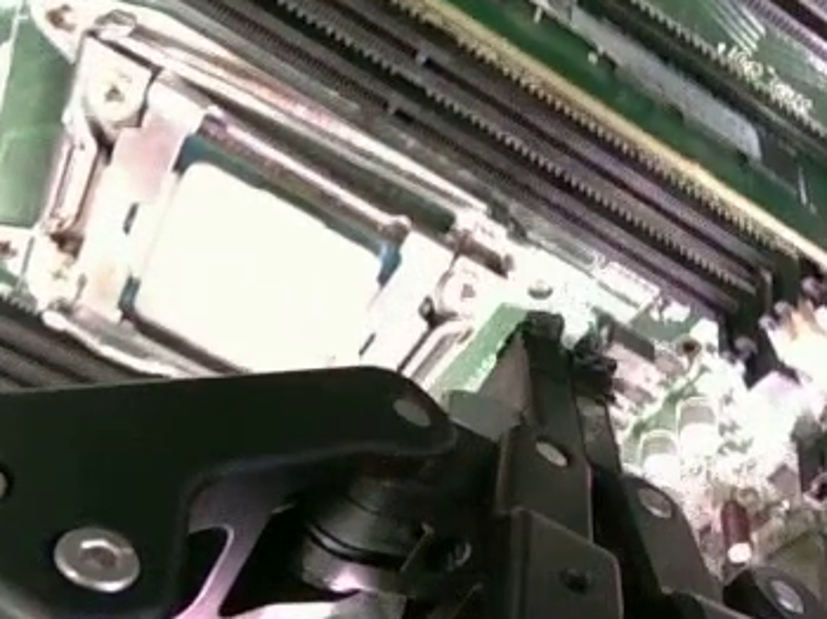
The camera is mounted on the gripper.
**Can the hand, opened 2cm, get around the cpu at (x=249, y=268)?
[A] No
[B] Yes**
A

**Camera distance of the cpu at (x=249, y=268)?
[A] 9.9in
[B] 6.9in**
B

